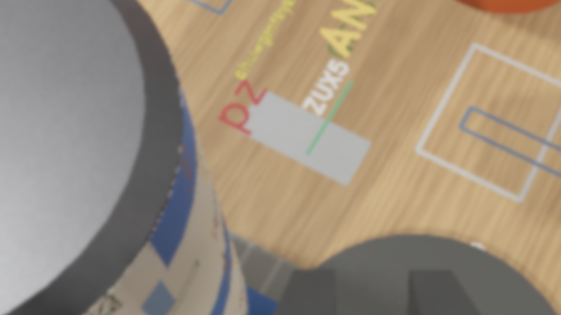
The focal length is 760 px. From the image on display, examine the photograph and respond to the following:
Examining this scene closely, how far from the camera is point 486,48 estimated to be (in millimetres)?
240

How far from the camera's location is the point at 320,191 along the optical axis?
0.223 m

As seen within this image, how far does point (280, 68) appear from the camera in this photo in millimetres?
240

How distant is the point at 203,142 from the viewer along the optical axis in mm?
231

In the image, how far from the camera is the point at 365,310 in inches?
8.02

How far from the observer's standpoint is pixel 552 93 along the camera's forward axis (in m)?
0.233

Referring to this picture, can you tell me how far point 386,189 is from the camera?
0.728 ft
